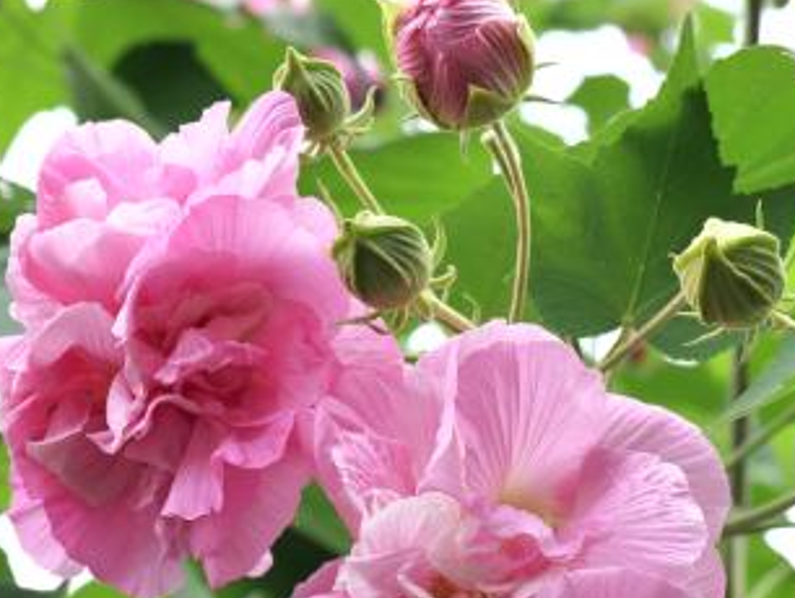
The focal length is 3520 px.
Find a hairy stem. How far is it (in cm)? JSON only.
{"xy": [520, 211], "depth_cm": 76.0}
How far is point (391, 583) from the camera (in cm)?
71.2
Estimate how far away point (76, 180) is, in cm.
75.7
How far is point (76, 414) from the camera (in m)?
0.753
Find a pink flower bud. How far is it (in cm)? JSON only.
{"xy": [458, 48], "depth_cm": 75.9}
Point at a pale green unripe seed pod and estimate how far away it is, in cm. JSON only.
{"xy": [731, 274], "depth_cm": 73.4}
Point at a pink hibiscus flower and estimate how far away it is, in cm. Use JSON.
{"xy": [167, 347], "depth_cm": 74.7}
